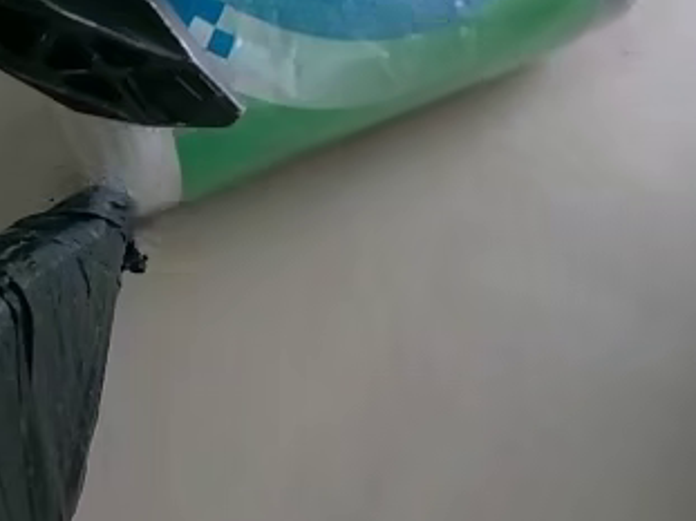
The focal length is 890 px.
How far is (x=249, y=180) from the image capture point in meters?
0.21

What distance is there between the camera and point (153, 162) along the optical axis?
188mm

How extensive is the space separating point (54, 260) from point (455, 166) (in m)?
0.15

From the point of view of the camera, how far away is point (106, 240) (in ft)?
0.31

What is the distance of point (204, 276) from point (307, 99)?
0.152ft

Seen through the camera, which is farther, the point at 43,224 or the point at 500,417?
the point at 500,417

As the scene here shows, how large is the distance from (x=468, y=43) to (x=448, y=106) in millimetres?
20

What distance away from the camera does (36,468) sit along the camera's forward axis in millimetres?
76

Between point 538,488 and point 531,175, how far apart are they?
80mm

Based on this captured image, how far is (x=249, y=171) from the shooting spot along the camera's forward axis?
0.672 ft

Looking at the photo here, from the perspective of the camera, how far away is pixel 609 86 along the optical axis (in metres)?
0.25

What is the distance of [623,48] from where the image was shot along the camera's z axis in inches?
10.19

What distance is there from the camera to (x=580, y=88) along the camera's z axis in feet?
0.81

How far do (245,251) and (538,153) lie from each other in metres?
0.08

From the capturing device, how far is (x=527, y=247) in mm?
213

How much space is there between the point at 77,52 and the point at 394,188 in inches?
3.52

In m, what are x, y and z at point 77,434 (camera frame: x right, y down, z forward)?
(-0.027, 0.017, 0.088)

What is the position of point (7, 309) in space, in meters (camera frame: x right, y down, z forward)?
(-0.027, 0.004, 0.071)

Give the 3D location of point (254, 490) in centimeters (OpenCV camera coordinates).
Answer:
(-1.8, 4.3, 17.2)

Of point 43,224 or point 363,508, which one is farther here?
point 363,508
